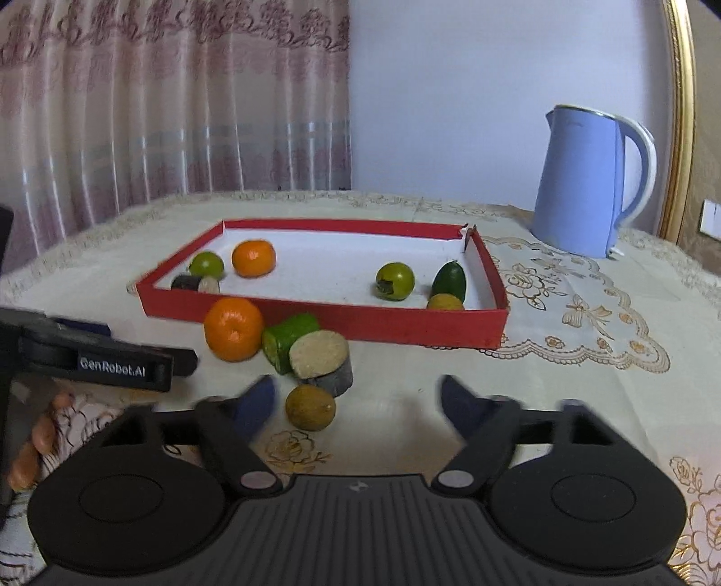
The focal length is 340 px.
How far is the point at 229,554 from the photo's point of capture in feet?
0.119

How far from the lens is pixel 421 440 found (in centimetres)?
17.0

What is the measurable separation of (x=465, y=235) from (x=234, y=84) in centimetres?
95.2

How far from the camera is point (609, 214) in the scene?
389 mm

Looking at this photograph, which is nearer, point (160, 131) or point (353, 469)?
point (353, 469)

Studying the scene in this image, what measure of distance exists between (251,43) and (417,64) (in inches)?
23.36

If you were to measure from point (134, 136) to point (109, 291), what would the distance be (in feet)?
2.470

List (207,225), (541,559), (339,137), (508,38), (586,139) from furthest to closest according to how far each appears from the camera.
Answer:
1. (339,137)
2. (508,38)
3. (207,225)
4. (586,139)
5. (541,559)

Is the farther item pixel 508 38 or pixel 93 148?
pixel 508 38

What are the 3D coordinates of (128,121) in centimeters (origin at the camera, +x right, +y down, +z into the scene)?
(-67.5, -52.7, 71.4)

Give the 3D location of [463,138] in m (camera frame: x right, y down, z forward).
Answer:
(0.366, -0.565, 1.033)

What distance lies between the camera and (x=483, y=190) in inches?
42.35

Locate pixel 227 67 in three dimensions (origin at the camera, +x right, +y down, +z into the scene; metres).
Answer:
(-0.420, -0.749, 0.834)

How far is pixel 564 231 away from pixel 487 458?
486 millimetres

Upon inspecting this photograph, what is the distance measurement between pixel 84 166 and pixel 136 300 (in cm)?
71.4

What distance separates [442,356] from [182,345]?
0.647 feet

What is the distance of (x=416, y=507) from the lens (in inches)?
1.95

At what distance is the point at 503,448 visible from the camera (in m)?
0.065

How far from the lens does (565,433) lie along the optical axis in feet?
0.221

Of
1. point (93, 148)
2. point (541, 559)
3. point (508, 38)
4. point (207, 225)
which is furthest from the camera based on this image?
point (508, 38)

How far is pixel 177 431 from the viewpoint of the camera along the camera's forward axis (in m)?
0.077

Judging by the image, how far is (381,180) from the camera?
131.2 centimetres

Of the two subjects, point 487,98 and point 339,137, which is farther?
point 339,137
